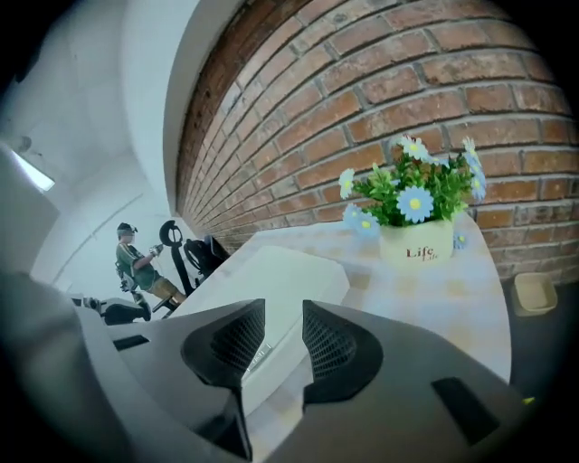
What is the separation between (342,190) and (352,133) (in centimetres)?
18.0

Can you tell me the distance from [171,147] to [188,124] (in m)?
0.190

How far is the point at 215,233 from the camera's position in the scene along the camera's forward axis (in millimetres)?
1282

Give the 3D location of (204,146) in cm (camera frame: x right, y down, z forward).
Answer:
(-39.6, -41.7, 53.6)

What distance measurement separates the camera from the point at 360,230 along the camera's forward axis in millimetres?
162

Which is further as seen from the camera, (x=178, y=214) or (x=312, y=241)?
(x=178, y=214)

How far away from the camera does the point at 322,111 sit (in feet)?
0.773

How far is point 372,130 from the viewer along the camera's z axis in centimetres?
20.8

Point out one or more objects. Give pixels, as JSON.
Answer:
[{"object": "brick wall", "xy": [380, 100]}]

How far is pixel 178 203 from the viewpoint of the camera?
65.19 inches

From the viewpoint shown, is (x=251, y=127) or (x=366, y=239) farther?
(x=251, y=127)

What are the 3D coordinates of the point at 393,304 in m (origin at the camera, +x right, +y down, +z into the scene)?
(0.148, 0.100, 0.150)

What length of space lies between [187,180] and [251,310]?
122.8 cm

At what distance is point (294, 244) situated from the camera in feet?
1.444

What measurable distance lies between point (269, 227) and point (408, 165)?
1.849ft

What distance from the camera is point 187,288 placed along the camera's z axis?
0.707 meters

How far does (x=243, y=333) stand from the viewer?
0.079 metres

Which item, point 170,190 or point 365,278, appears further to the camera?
point 170,190
